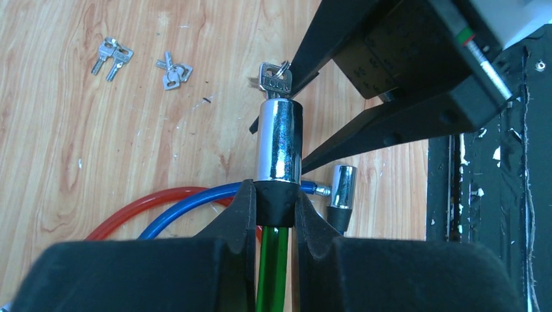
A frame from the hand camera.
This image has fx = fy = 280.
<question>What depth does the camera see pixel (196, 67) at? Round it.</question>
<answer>Roughly 30 cm.</answer>
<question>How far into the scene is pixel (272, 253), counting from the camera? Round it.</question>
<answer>Roughly 12 cm.</answer>
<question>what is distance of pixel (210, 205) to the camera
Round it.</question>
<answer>Roughly 28 cm.</answer>
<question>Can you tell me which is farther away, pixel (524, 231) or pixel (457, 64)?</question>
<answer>Pixel (524, 231).</answer>
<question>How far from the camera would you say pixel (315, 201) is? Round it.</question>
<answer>Roughly 27 cm.</answer>
